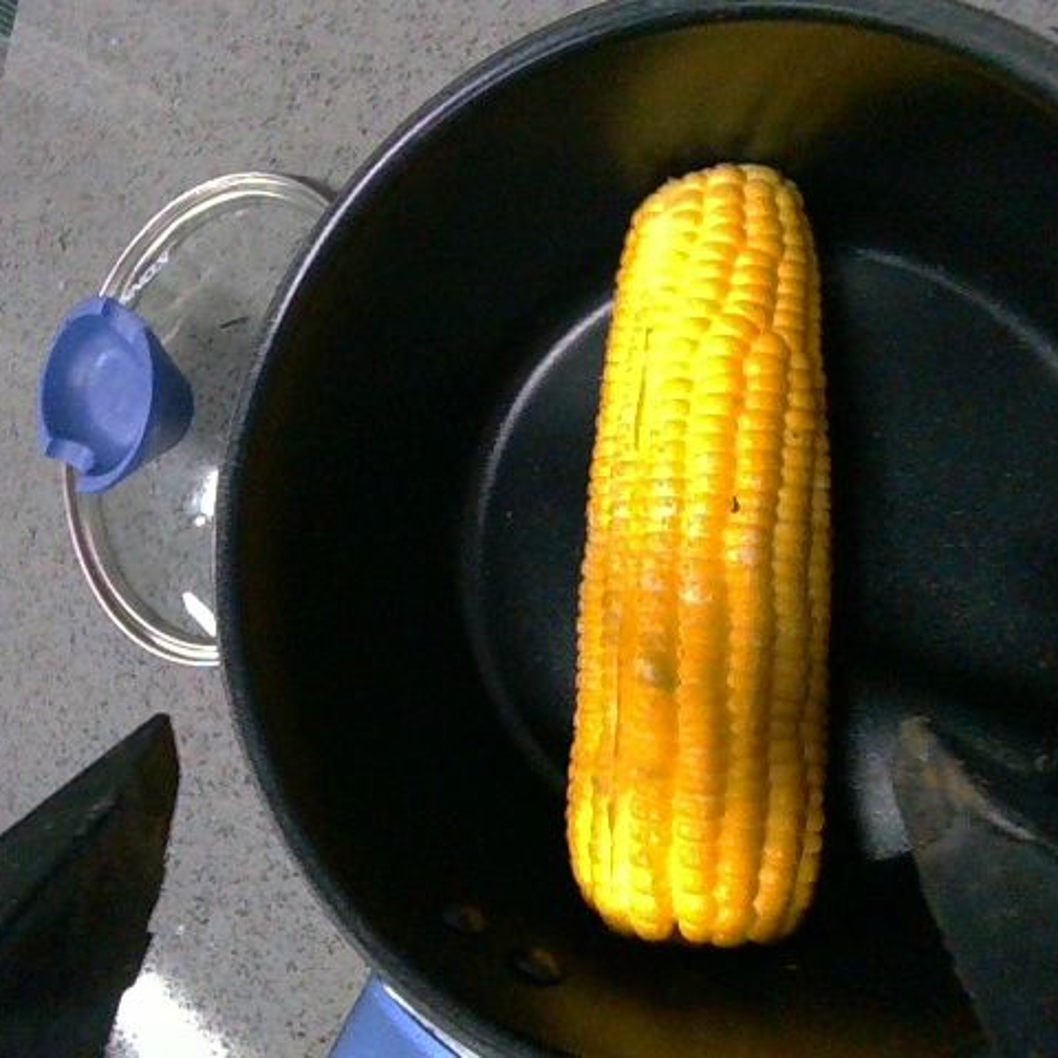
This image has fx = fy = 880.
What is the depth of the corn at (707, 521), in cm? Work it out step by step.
Real span ≈ 14.9 cm
Opposite edges: (690, 939), (722, 166)
Apparent span = √((722 - 690)² + (939 - 166)²) = 774 px
Distance = focal length · real span / apparent span = 880 · 14.9 / 774 = 16.9 cm
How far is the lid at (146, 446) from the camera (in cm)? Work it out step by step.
Real span ≈ 16.0 cm
Opposite edges: (108, 611), (209, 182)
Apparent span = √((209 - 108)² + (611 - 182)²) = 441 px
Distance = focal length · real span / apparent span = 880 · 16.0 / 441 = 31.9 cm
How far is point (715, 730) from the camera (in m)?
0.162
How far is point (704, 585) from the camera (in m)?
0.163
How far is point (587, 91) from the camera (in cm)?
15.5
